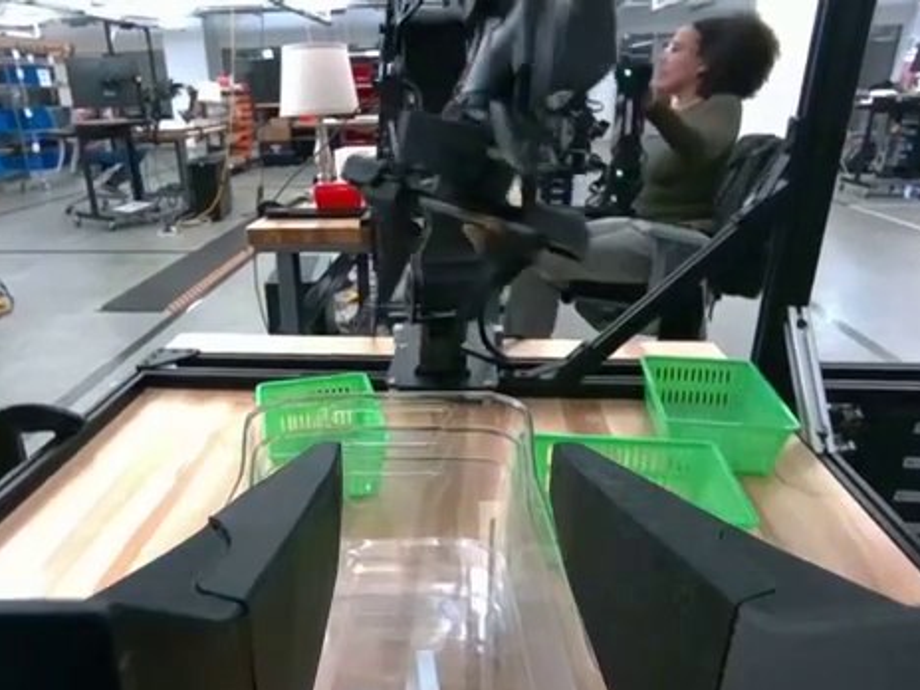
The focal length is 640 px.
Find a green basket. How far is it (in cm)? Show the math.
Pixel: (714, 403)
Opposite edges: (642, 368), (788, 439)
Size in pixels = sqrt((788 - 642)^2 + (439 - 368)^2) = 162 px
True size: about 16.7 cm
Distance = focal length * true size / size in pixels = 640 * 16.7 / 162 = 66.0 cm
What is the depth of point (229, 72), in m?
5.115
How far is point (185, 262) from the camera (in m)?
4.605
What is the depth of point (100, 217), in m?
5.516
